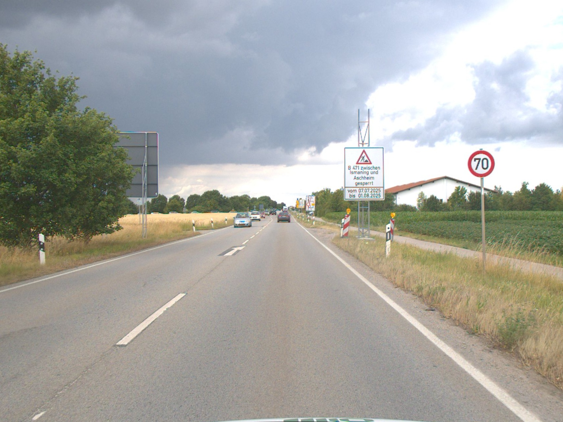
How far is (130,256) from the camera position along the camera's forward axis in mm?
20104

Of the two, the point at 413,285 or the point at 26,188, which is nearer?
the point at 413,285

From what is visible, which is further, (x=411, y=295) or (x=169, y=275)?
(x=169, y=275)

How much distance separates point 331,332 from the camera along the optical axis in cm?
701

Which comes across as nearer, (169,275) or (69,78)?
(169,275)

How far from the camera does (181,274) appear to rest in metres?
13.6

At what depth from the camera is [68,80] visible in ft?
70.9

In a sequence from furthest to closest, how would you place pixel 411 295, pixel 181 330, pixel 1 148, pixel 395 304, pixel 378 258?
pixel 1 148 → pixel 378 258 → pixel 411 295 → pixel 395 304 → pixel 181 330

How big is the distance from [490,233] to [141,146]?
19.1m

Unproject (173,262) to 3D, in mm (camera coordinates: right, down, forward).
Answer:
(-3225, 1471, 17069)

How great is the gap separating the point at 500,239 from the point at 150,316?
21.0 meters

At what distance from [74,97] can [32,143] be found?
3372 mm

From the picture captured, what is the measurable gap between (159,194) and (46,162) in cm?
1280

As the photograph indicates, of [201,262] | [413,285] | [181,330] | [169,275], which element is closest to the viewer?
[181,330]

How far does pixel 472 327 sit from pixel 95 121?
16382 millimetres

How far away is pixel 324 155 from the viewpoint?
2801 cm

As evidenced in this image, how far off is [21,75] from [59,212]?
16.0 ft

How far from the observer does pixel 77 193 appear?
21380 mm

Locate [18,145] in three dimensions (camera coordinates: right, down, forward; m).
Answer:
(-8.57, -2.03, 18.76)

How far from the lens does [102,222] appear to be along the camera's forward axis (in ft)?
82.0

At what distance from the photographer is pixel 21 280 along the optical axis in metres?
13.5

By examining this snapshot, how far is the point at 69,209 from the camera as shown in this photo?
20.1 meters

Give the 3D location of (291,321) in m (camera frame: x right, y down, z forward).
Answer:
(0.14, 1.43, 7.72)
